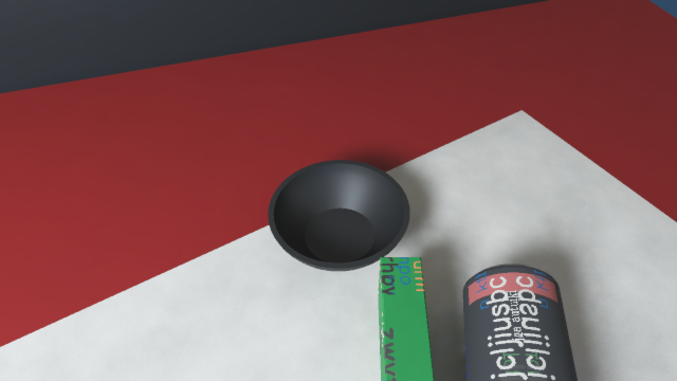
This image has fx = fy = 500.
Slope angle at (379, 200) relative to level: 53 degrees
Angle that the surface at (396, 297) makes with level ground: 0 degrees
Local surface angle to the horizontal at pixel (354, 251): 0 degrees
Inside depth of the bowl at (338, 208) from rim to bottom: 2.7 centimeters
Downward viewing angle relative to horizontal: 47 degrees
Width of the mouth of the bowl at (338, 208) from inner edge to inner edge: 8.6 centimeters
